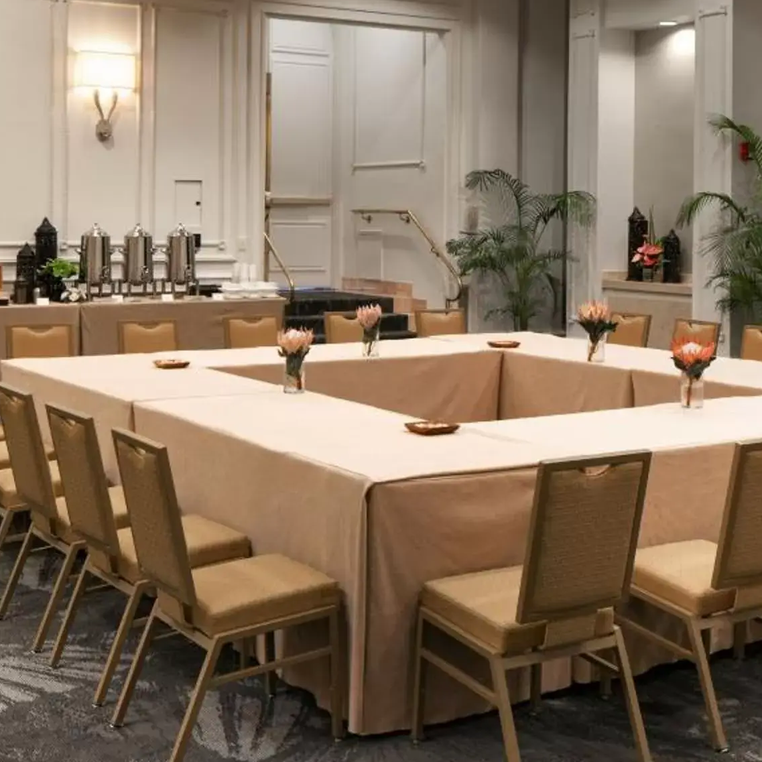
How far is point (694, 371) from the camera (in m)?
5.273
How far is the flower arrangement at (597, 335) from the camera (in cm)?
677.0
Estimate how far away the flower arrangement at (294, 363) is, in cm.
550.0
